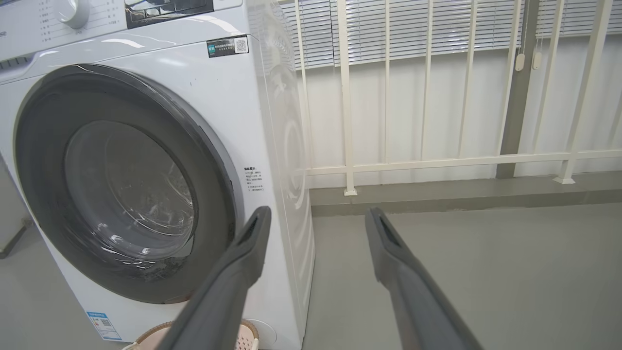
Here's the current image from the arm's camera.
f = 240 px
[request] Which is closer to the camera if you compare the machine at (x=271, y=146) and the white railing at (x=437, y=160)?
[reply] the machine
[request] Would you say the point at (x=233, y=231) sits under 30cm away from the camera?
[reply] no
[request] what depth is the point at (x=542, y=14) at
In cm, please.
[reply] 92.9cm
